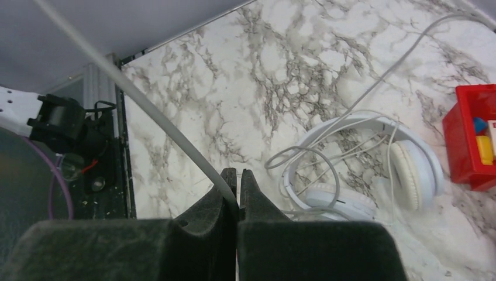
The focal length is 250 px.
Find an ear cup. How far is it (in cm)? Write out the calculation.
Position in the image: (410, 166)
Endpoints: (409, 140), (416, 209)
Size in the image = sqrt((416 - 409)^2 + (209 - 140)^2) = 69 px
True size: about 8.5 cm
Depth = focal length * true size / size in the image = 250 * 8.5 / 69 = 30.8 cm
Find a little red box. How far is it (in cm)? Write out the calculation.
Position in the image: (476, 105)
Endpoints: (469, 85), (469, 183)
Size in the image = 183 - 85 = 98 px
True size: about 12.7 cm
Depth = focal length * true size / size in the image = 250 * 12.7 / 98 = 32.4 cm
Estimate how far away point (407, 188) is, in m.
0.309
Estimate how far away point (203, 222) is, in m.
0.074
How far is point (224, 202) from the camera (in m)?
0.094
